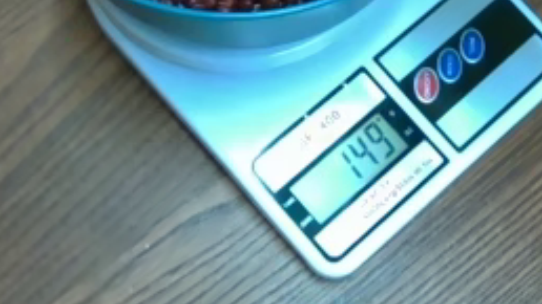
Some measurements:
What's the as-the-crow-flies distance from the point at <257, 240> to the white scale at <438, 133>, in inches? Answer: 3.6
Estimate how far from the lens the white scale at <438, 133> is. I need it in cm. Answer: 29.5
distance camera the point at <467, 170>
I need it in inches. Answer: 12.1
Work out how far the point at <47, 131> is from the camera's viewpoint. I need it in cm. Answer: 31.5
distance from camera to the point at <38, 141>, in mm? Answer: 313
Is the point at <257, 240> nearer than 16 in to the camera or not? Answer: Yes.
